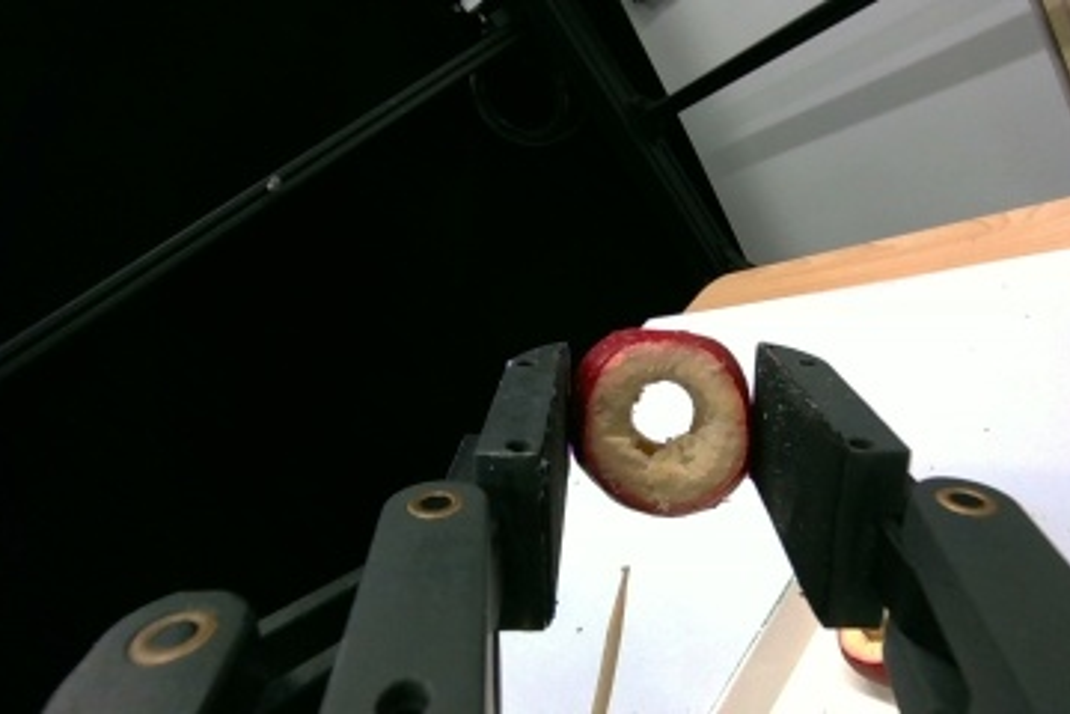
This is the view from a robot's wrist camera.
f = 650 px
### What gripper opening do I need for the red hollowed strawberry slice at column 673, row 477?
2.2 cm.

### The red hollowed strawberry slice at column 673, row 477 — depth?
8.2 cm.

